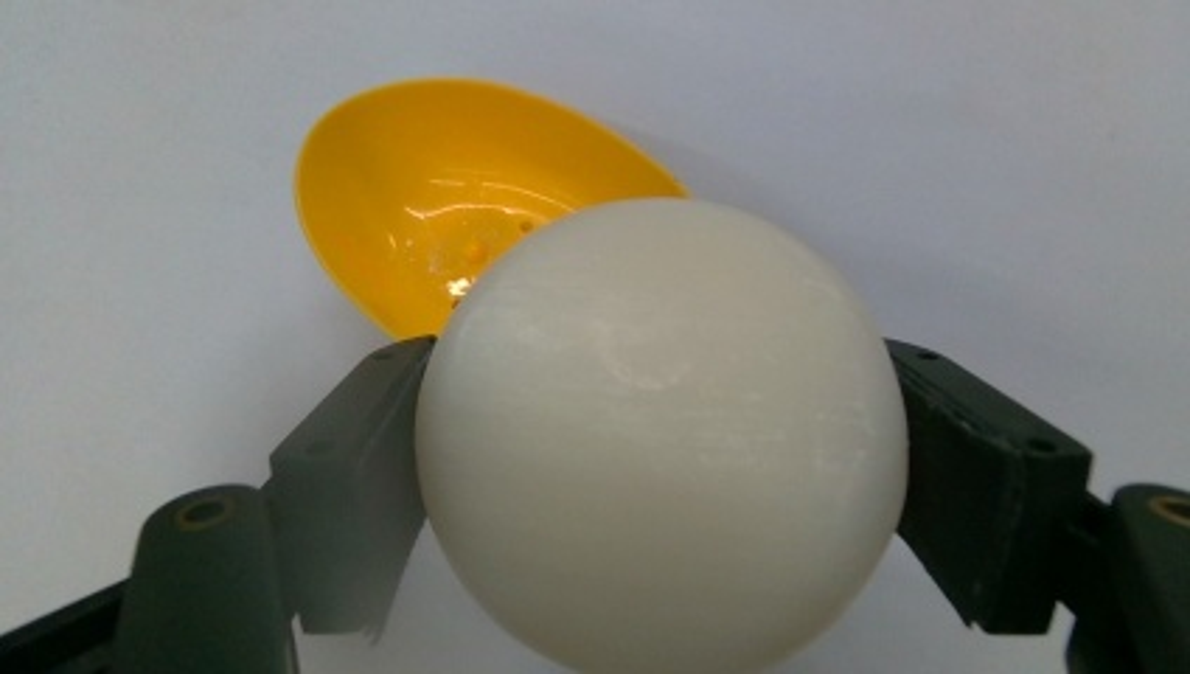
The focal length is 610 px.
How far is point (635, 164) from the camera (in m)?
0.164
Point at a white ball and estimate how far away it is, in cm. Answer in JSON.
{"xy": [663, 414], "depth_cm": 7.1}
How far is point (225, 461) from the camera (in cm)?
19.8
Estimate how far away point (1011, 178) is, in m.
0.205
